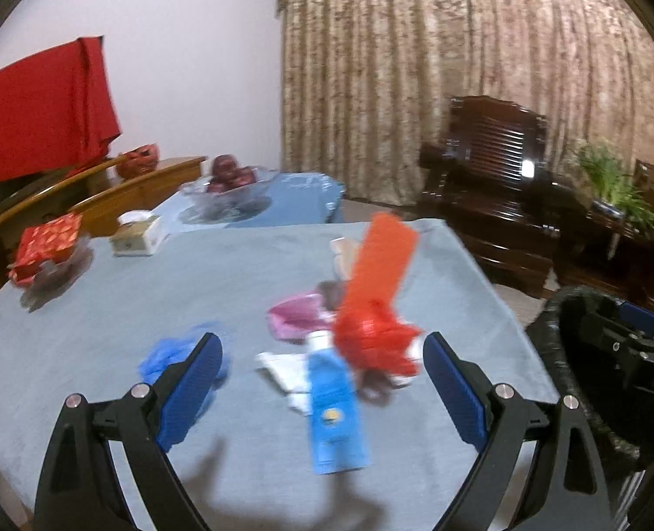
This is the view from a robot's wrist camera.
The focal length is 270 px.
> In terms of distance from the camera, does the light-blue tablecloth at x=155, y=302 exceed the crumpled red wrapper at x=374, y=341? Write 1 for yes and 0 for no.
1
